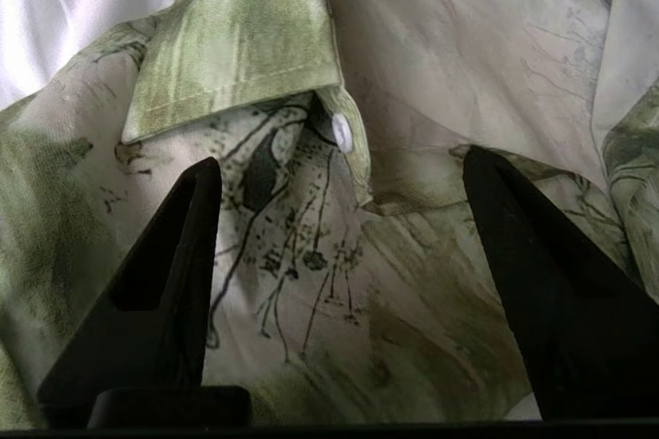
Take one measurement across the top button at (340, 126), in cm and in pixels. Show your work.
Actual size ≈ 1.3 cm
Edges: (337, 112), (346, 153)
Size in the image = √((346 − 337)² + (153 − 112)²) = 42 px
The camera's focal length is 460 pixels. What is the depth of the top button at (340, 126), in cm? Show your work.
Distance = focal length × actual size ÷ size in the image = 460 × 1.3 ÷ 42 = 14.2 cm
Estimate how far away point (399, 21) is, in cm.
20.5
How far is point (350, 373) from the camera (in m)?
0.138
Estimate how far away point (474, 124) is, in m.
0.201
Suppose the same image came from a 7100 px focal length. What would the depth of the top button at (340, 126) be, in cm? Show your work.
Distance = focal length × actual size ÷ size in the image = 7100 × 1.3 ÷ 42 = 219.8 cm
